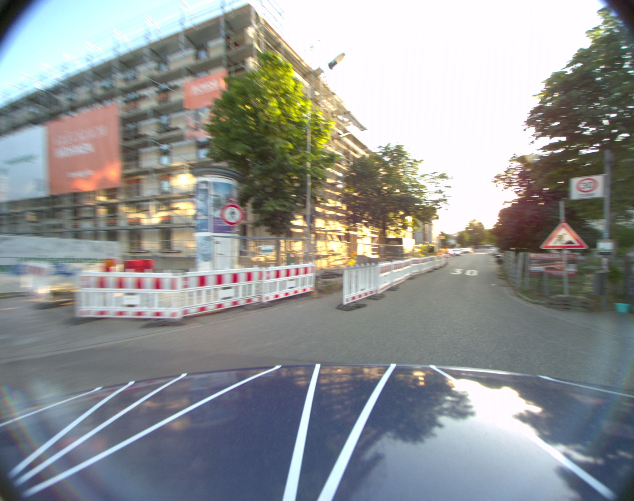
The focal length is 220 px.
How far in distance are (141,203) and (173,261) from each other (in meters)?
4.94

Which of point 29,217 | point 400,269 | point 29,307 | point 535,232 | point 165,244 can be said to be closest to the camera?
point 29,307

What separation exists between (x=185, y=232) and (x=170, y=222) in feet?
5.33

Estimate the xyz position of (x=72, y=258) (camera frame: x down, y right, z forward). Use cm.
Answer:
(21, -869, 786)

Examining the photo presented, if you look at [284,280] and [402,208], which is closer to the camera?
[284,280]

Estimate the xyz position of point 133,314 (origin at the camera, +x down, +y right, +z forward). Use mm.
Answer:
(1551, -4686, 5652)

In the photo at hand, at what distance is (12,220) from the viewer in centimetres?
2316

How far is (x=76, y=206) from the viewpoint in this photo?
1789 cm

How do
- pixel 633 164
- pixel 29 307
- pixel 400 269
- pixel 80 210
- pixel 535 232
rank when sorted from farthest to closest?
pixel 80 210, pixel 535 232, pixel 400 269, pixel 29 307, pixel 633 164

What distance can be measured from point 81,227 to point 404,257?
28.5m

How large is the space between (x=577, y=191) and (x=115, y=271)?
15.5m

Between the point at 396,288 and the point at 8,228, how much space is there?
125 ft

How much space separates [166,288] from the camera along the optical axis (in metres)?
4.63

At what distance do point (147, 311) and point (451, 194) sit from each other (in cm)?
1930

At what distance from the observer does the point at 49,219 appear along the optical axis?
21610mm

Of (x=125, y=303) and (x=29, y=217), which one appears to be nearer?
(x=125, y=303)

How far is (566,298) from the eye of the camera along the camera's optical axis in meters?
7.56

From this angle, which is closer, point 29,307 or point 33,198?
point 29,307

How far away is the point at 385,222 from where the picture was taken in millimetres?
20115

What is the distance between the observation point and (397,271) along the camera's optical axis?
10.1m

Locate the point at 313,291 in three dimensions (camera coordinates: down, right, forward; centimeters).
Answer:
(139, -15, 807)

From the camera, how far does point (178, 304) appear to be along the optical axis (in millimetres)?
5643

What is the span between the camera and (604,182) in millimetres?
7103
